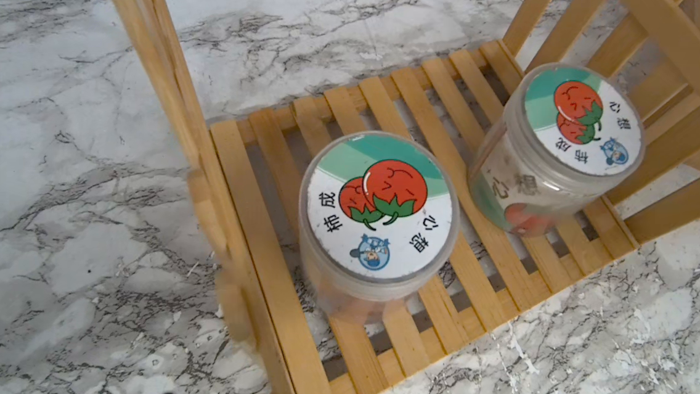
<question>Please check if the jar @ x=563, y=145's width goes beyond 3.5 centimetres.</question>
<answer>Yes.</answer>
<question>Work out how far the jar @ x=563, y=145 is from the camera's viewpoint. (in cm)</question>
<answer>24.1 centimetres.</answer>
